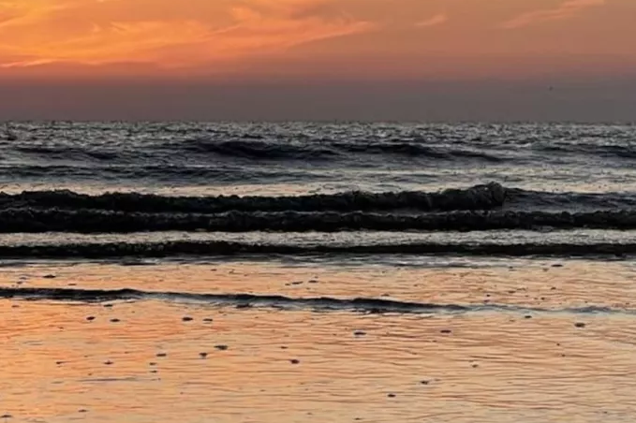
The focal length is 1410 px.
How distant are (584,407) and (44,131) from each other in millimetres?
42344

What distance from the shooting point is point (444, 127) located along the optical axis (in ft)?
179

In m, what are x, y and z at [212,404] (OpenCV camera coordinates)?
(-0.36, 0.65, 4.82)

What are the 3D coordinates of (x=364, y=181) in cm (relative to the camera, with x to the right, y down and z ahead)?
(68, -44, 2035)

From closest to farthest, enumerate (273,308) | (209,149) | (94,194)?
(273,308) → (94,194) → (209,149)

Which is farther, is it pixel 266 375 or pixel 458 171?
pixel 458 171

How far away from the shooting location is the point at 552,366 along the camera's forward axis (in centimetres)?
549

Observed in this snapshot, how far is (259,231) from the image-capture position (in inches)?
480

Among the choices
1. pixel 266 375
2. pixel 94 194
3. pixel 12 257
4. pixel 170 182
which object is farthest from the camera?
pixel 170 182

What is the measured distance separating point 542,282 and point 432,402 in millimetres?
3729

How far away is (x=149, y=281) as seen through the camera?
28.0 feet

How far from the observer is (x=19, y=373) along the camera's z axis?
5438 millimetres

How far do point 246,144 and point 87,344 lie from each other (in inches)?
786

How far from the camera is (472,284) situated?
8.39 meters

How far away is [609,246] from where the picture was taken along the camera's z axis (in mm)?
10420

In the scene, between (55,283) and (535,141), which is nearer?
(55,283)

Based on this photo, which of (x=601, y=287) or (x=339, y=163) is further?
(x=339, y=163)

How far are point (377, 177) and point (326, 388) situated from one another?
16170mm

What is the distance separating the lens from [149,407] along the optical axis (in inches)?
188

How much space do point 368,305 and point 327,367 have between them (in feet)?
6.15

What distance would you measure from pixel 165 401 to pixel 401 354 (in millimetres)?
1283

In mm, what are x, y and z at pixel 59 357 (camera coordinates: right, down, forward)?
(-1041, 589, 5771)

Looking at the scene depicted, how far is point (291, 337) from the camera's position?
6.25m
